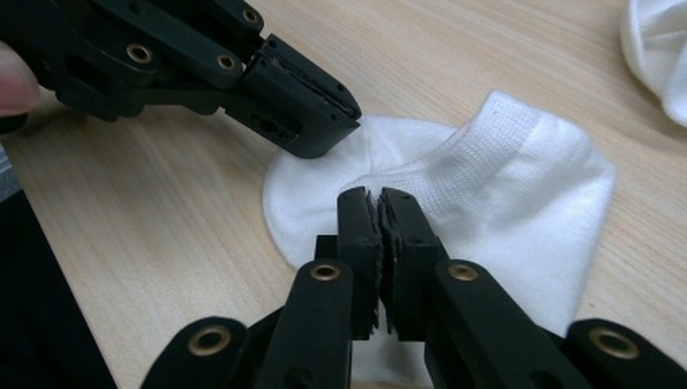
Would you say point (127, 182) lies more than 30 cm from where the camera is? No.
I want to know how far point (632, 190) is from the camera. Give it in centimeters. 12.1 cm.
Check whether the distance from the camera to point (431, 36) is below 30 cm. Yes.
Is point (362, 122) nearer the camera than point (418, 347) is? No.
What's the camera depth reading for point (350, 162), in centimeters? 13.2 cm.
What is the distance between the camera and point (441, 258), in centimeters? 7.2 cm.
